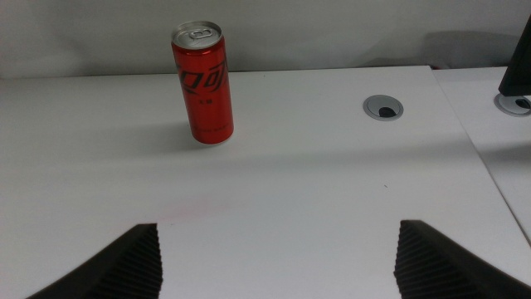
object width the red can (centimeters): 5
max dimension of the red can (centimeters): 15
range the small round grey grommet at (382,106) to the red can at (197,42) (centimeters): 29
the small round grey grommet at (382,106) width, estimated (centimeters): 6
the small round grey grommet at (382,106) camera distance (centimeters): 55
